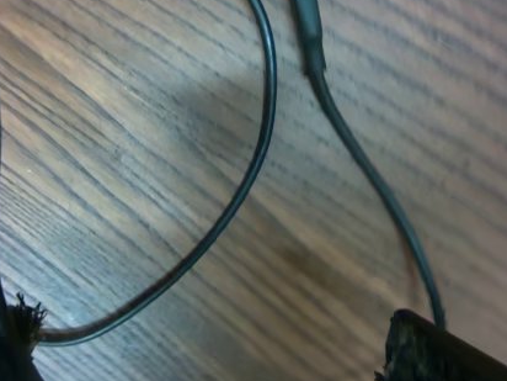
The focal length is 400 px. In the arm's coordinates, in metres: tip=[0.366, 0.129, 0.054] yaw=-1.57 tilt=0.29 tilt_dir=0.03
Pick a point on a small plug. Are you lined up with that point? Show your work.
Small plug: pixel (316, 68)
Spot straight below the gripper: (215, 250)
Gap right in the picture ≈ 0.036 m
Gap up in the picture ≈ 0.069 m
Picture right, in the arm's axes = (cos(yaw), sin(yaw)) = (cos(-1.57), sin(-1.57)) = (0.001, -1.000)
Picture up, in the arm's axes = (-sin(yaw), cos(yaw)) = (1.000, 0.001)
Move = gap right · picture right + gap up · picture up = 0.036 · (0.001, -1.000) + 0.069 · (1.000, 0.001) = (0.069, -0.036) m
Target = tip + move = (0.366, 0.129) + (0.069, -0.036) = (0.435, 0.093) m
Length of the move = √(0.069² + (-0.036)²) = 0.078 m
Lined up (within 0.02 m)? 0.078 ≥ 0.02, so no
